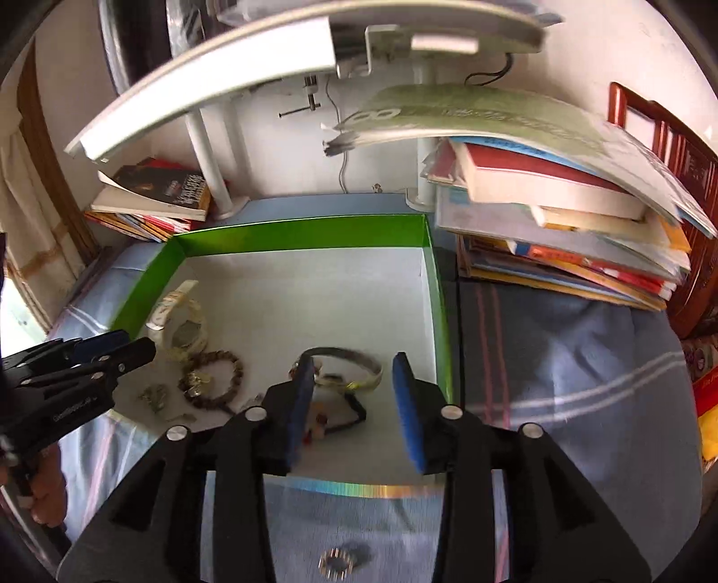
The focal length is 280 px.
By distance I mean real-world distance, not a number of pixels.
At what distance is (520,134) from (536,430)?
14.9 cm

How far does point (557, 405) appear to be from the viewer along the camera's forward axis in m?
0.160

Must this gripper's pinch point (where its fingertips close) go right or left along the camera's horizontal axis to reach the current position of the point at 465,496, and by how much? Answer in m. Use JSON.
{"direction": "right", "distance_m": 0.023}

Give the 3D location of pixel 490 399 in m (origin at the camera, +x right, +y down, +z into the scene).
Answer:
(0.103, 0.082, 0.180)

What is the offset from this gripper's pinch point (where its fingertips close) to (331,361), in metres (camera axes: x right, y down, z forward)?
(-0.020, 0.021, 0.092)

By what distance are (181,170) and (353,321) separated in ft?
1.511

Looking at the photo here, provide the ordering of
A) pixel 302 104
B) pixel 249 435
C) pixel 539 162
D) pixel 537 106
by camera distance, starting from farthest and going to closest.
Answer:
pixel 302 104 → pixel 537 106 → pixel 539 162 → pixel 249 435

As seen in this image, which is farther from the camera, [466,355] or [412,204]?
[412,204]

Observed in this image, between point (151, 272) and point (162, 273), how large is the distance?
18 mm

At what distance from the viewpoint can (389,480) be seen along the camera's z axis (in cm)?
15.0

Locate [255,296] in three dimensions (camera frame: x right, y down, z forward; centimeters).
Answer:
(-10.6, 0.6, 28.1)

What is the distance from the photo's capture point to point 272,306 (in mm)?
269

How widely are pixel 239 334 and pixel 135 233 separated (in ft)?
1.234

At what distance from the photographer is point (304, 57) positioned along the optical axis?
0.095 meters

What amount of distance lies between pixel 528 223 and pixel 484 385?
0.135 m

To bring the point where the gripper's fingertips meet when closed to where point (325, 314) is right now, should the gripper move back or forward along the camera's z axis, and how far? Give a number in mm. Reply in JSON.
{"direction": "forward", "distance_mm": 127}

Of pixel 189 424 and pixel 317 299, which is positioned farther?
pixel 317 299

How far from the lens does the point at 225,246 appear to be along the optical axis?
0.271 metres

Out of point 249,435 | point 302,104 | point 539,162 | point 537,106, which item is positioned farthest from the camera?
point 302,104

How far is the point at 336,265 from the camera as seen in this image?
27.2 centimetres

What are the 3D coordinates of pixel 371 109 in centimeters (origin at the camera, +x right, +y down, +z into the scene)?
(1.3, -14.6, 18.7)

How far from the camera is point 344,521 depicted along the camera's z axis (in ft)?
0.442

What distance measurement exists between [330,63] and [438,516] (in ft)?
0.867

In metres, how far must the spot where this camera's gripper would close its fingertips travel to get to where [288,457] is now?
0.070

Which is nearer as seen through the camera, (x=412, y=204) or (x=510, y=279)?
(x=510, y=279)

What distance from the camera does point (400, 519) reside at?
0.434 feet

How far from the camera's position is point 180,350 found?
219mm
